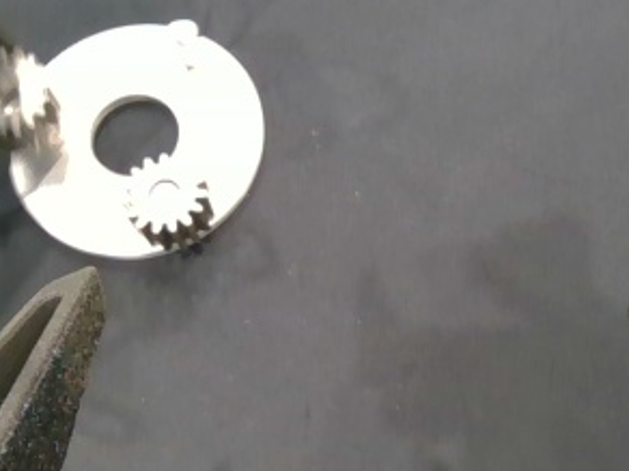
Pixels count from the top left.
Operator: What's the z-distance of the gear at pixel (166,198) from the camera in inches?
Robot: About 13.9in.
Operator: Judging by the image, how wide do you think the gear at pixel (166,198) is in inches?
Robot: About 1.8in.
